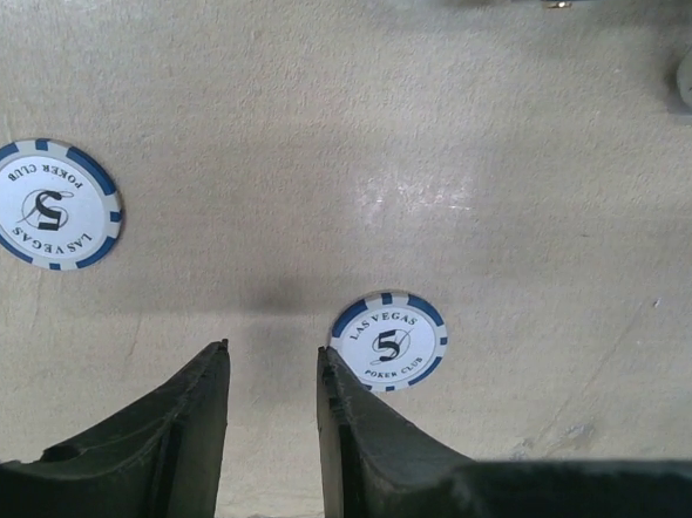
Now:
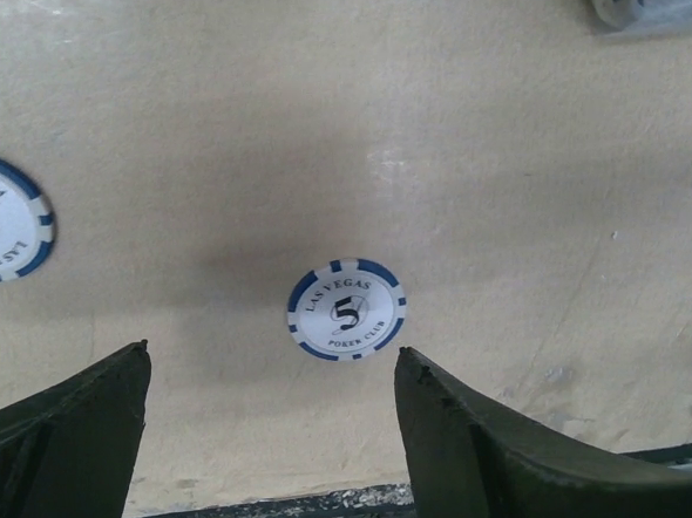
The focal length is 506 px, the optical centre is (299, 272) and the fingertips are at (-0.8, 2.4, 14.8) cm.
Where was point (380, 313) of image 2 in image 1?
[420, 350]
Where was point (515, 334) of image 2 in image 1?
[545, 386]
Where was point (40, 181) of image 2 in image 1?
[117, 178]
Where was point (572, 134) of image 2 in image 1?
[633, 202]
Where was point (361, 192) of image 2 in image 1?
[423, 231]
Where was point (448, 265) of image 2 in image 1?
[493, 311]
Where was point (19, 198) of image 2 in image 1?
[94, 192]
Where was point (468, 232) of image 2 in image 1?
[518, 282]
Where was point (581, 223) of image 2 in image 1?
[626, 287]
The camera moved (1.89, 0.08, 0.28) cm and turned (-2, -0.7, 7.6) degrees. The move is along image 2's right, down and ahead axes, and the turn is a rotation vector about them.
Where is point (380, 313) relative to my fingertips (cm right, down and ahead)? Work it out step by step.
Same point in image 1: (420, 350)
Lens distortion: small
With the camera's turn undone = (420, 350) rotated by (2, 0.7, -7.6) degrees = (434, 315)
Disparity in x = 434 - 380 = 54 px
Pixels from centre = 434 - 299 = 135 px
Depth = (focal length * move right - pixels from centre * move ahead) / disparity = (506 * 1.89 - 135 * 0.28) / 54 = (956.34 - 37.8) / 54 = 918.54 / 54 = 17.0 cm
Right of the camera = (x - centre x) * depth / focal length = (380 - 299) * 17.0 / 506 = 2.7 cm
Down from the camera = (y - centre y) * depth / focal length = (313 - 272) * 17.0 / 506 = 1.4 cm
From the fingertips = (right, down, depth) - fingertips = (2.7, 1.4, 17.0) - (-0.8, 2.4, 14.8) = (3.5, -1.0, 2.2) cm
Between the fingers? no
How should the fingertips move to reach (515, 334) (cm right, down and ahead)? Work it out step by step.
Same point in image 1: (545, 386)
Lens distortion: small
With the camera's turn undone = (545, 386) rotated by (2, 0.7, -7.6) degrees = (563, 334)
Disparity in x = 563 - 515 = 48 px
Pixels from centre = 563 - 299 = 264 px
Depth = (focal length * move right - pixels from centre * move ahead) / disparity = (506 * 1.89 - 264 * 0.28) / 48 = (956.34 - 73.92) / 48 = 882.42 / 48 = 18.4 cm
Right of the camera = (x - centre x) * depth / focal length = (515 - 299) * 18.4 / 506 = 7.9 cm
Down from the camera = (y - centre y) * depth / focal length = (334 - 272) * 18.4 / 506 = 2.3 cm
From the fingertips = (right, down, depth) - fingertips = (7.9, 2.3, 18.4) - (-0.8, 2.4, 14.8) = (8.7, -0.1, 3.6) cm
Between the fingers? no
